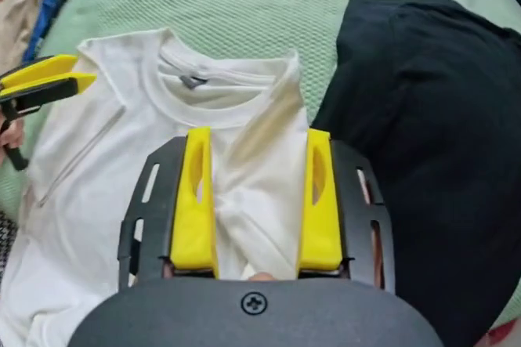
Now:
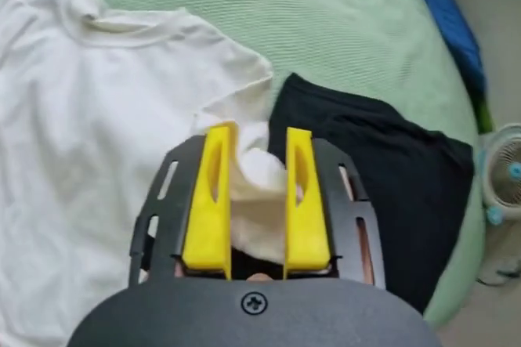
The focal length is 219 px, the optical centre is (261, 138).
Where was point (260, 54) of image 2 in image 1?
out of view
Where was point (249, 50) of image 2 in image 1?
out of view
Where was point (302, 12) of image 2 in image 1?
out of view
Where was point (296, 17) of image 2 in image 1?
out of view
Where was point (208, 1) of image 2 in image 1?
out of view
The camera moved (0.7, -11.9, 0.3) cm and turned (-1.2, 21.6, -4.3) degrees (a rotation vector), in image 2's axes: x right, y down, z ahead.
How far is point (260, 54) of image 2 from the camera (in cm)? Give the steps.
In image 1: out of view, so can't triangulate
Estimated depth ≈ 29.4 cm
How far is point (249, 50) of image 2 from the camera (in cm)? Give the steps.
In image 1: out of view, so can't triangulate
Estimated depth ≈ 28.6 cm
